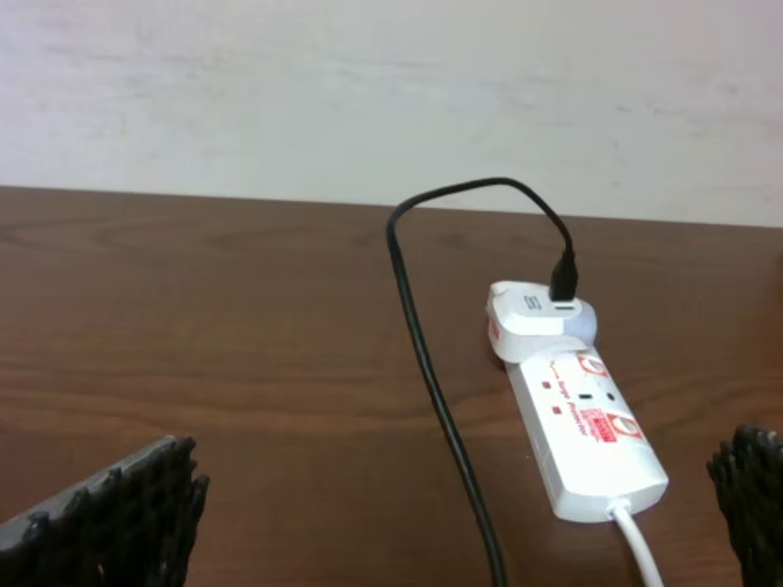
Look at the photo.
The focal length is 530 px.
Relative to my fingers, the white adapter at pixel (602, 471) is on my right.
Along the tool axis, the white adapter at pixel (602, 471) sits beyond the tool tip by 14.7cm.
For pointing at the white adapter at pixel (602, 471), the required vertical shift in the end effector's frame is down.
